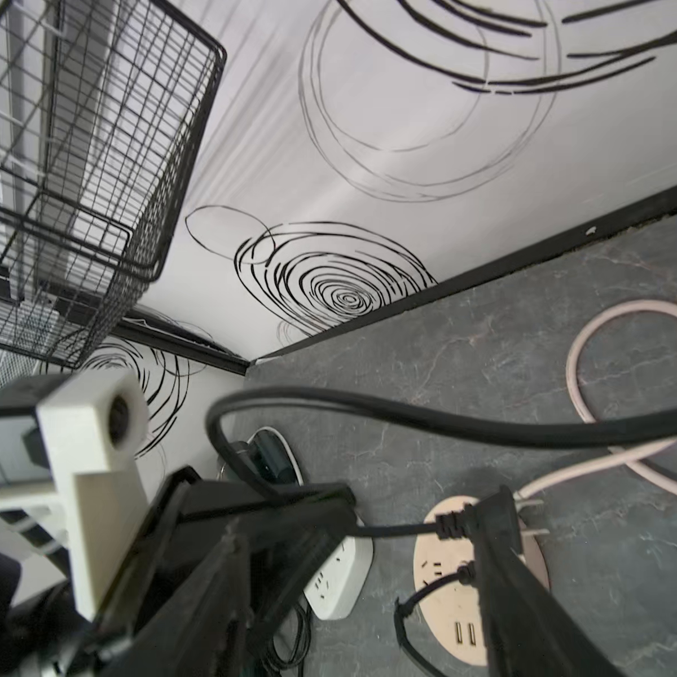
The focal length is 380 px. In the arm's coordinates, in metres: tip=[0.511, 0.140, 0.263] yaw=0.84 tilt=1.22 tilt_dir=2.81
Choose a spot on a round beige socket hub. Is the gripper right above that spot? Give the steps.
Round beige socket hub: at (449, 607)
Where the gripper would land: (653, 589)
Offset right in the picture ≈ -0.139 m
Offset up in the picture ≈ -0.009 m
Picture right, in the arm's axes = (cos(yaw), sin(yaw)) = (cos(0.84), sin(0.84)) = (0.667, 0.745)
Picture up, in the arm's axes = (-sin(yaw), cos(yaw)) = (-0.745, 0.667)
Move = offset right × picture right + offset up × picture up = -0.139 × (0.667, 0.745) + (-0.009) × (-0.745, 0.667) = (-0.086, -0.110) m
Goal = tip + move = (0.511, 0.140) + (-0.086, -0.110) = (0.425, 0.030) m
Length of the move = √((-0.086)² + (-0.110)²) = 0.140 m
Lined up (within 0.02 m)? 0.140 ≥ 0.02, so no
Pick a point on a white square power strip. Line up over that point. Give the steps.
White square power strip: at (333, 588)
Where the gripper would land: (653, 589)
Offset right in the picture ≈ -0.289 m
Offset up in the picture ≈ 0.005 m
Picture right, in the arm's axes = (cos(yaw), sin(yaw)) = (cos(0.84), sin(0.84)) = (0.667, 0.745)
Picture up, in the arm's axes = (-sin(yaw), cos(yaw)) = (-0.745, 0.667)
Move = offset right × picture right + offset up × picture up = -0.289 × (0.667, 0.745) + 0.005 × (-0.745, 0.667) = (-0.196, -0.212) m
Goal = tip + move = (0.511, 0.140) + (-0.196, -0.212) = (0.315, -0.072) m
Length of the move = √((-0.196)² + (-0.212)²) = 0.289 m
Already lined up (within 0.02 m)? 0.289 ≥ 0.02, so no
